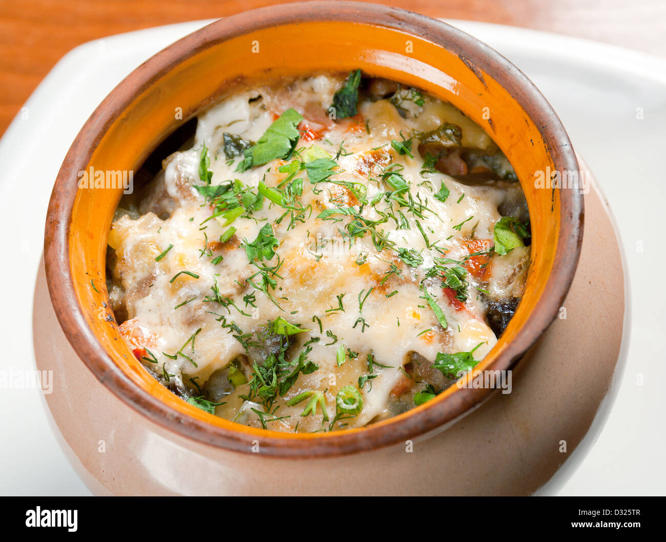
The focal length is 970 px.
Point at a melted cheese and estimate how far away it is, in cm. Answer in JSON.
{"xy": [306, 259], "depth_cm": 19.9}
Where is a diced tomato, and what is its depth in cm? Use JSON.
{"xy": [479, 260], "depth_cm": 20.4}
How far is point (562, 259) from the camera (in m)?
0.18
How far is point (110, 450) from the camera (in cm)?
19.3
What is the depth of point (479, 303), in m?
0.20
